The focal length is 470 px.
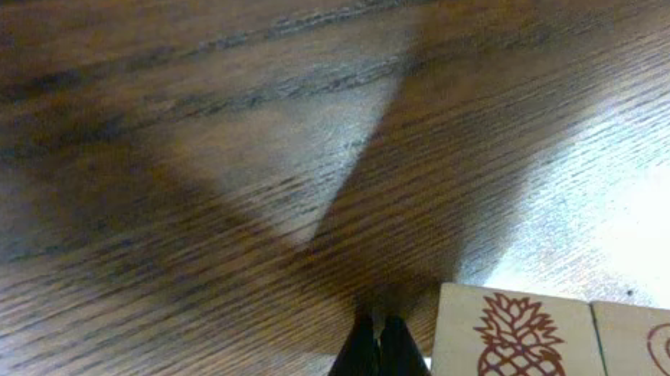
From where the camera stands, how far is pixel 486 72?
78 millimetres

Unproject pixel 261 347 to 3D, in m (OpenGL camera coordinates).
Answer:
(-0.013, -0.029, -0.088)

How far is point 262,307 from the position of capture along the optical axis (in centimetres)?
8.3

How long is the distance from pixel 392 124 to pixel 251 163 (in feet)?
0.076

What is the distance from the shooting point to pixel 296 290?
8.4cm

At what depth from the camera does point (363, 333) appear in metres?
0.084

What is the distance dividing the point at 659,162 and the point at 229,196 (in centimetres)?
11.7

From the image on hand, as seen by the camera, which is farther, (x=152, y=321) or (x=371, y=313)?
(x=371, y=313)

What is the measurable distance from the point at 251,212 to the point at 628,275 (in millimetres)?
139

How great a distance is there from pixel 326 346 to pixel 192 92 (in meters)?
0.059

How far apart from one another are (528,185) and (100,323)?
0.273 ft

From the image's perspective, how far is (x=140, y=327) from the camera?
0.074 m

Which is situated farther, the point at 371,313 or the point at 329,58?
the point at 371,313

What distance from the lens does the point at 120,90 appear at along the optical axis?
0.184ft

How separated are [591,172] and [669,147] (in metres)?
0.033

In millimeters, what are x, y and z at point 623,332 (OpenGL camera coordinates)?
(55, -27, -84)

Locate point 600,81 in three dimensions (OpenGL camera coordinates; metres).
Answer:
(0.056, 0.023, -0.093)

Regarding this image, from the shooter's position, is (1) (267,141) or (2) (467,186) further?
(2) (467,186)

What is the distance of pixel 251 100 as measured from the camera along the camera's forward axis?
0.063 m

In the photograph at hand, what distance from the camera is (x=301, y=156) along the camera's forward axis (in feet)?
0.233

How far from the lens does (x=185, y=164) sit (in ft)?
0.210
